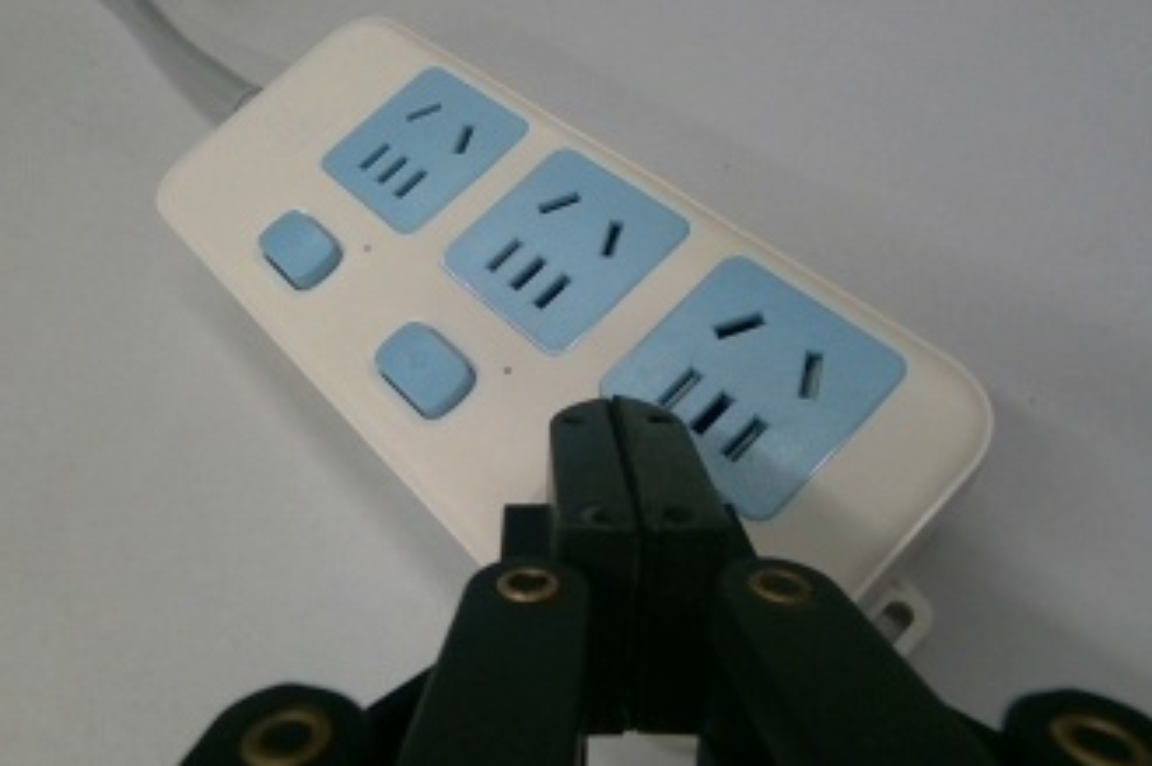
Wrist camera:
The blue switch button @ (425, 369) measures 0.5 inches across.
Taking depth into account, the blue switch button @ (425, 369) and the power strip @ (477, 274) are 0.8 inches apart.
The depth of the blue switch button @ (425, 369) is 5.1 inches.
